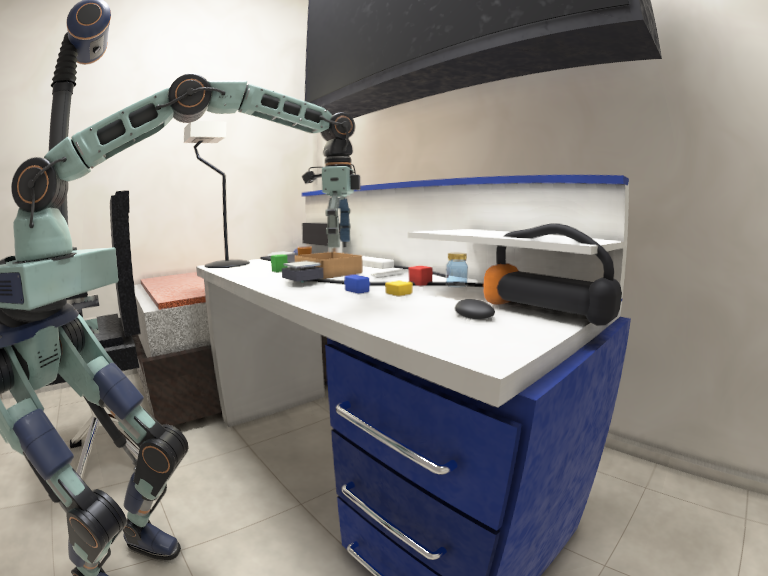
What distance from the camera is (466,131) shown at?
1.79 m

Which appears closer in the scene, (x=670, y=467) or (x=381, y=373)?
(x=381, y=373)

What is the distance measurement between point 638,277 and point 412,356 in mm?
1183

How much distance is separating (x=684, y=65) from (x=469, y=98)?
41.27 inches

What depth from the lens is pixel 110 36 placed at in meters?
1.63

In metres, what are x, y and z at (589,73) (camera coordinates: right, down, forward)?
(0.845, -0.882, 1.261)

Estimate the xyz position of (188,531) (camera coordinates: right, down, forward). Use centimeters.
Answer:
(-63.2, 78.7, 96.4)

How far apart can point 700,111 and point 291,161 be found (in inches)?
99.51

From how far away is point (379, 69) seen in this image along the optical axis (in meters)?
1.36

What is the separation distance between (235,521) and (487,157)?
72.18 inches

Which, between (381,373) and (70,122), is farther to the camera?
(70,122)

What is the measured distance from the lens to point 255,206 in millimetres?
2559

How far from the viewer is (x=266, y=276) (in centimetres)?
123.1

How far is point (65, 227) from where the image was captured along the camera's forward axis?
1.898ft

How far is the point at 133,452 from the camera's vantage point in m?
1.21

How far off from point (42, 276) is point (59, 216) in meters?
0.15

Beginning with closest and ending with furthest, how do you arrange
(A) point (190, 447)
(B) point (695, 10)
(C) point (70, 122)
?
(B) point (695, 10) < (A) point (190, 447) < (C) point (70, 122)

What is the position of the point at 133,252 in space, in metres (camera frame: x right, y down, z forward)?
(-1.554, -0.220, 2.043)

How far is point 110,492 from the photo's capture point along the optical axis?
1.06 m

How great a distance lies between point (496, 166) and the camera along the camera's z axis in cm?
169.7

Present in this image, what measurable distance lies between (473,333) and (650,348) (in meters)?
1.10

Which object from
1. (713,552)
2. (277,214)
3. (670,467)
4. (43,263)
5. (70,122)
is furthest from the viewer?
(277,214)

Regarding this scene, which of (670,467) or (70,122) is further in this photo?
(70,122)
